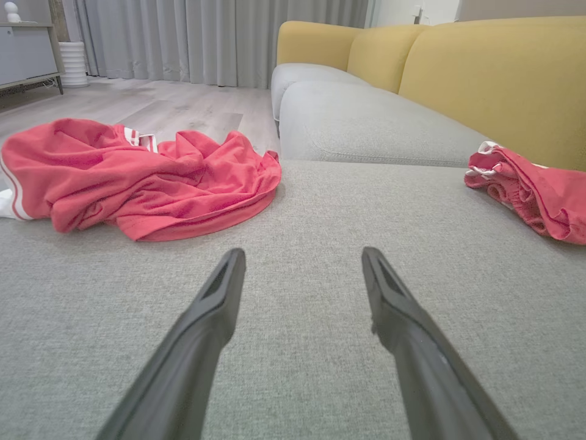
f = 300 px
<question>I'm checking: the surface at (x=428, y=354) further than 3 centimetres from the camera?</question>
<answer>Yes.</answer>
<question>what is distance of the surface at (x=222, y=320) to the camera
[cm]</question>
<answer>About 7.8 centimetres.</answer>
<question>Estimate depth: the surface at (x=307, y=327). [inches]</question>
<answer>About 7.1 inches.</answer>
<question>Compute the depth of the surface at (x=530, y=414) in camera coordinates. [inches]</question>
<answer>About 5.8 inches.</answer>
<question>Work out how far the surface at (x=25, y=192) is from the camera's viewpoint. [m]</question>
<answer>About 0.240 metres.</answer>
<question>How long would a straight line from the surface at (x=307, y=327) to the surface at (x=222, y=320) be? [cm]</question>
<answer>About 11.4 centimetres.</answer>
